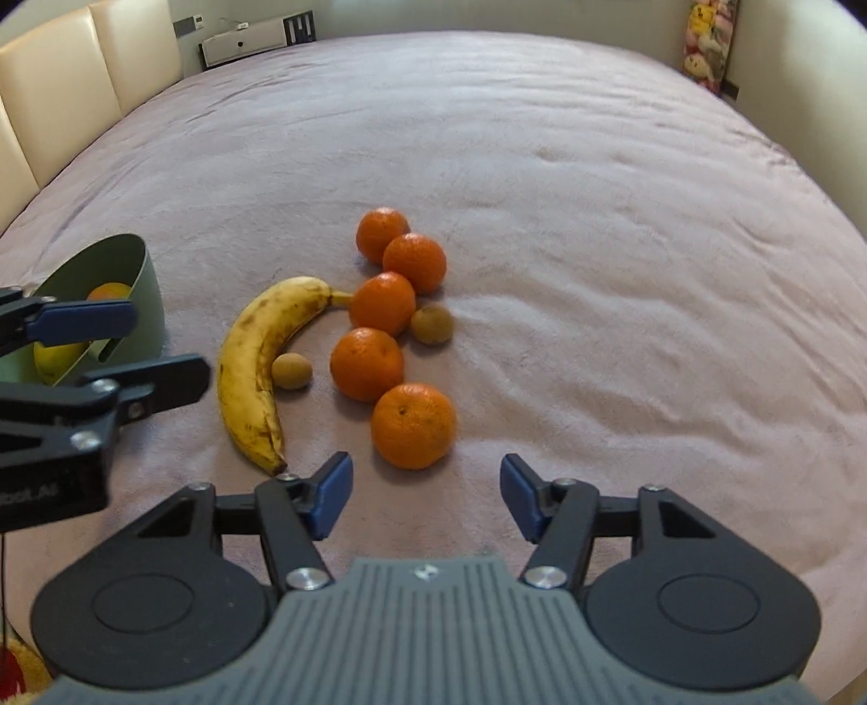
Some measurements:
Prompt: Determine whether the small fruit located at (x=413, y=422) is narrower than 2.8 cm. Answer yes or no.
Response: No.

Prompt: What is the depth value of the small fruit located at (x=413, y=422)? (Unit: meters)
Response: ~0.213 m.

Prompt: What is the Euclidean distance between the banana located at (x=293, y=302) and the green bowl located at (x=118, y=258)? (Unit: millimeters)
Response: ~191 mm.

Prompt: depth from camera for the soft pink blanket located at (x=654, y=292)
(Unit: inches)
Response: ~11.4 in.

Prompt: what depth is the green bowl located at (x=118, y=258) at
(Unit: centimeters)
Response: ~27.9 cm.

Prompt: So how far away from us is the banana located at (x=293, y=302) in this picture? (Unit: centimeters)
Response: ~27.6 cm.

